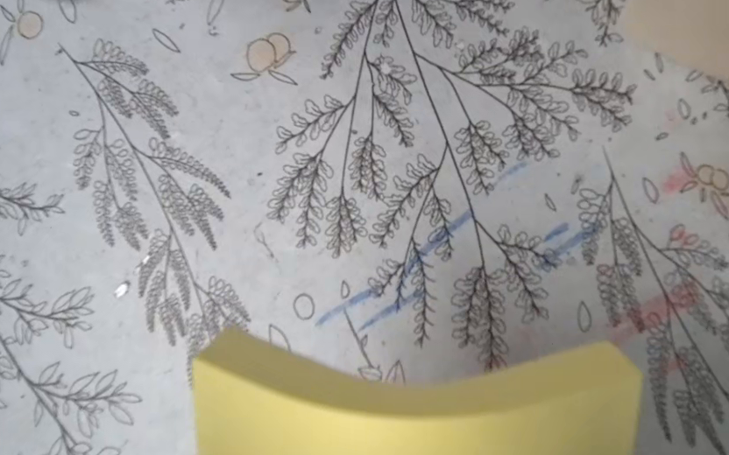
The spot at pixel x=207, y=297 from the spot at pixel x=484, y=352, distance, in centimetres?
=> Approx. 7.7 centimeters
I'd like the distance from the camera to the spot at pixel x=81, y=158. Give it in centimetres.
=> Approx. 18.0 centimeters
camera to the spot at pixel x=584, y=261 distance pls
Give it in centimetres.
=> Approx. 15.6 centimeters
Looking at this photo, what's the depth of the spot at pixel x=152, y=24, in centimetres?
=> Approx. 18.1 centimeters
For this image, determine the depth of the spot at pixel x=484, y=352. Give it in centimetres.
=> Approx. 15.9 centimeters
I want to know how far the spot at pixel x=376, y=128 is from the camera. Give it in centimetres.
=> Approx. 16.8 centimeters
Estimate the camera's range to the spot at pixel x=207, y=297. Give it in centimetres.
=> Approx. 17.1 centimeters
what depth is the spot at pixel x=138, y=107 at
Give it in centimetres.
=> Approx. 17.9 centimeters
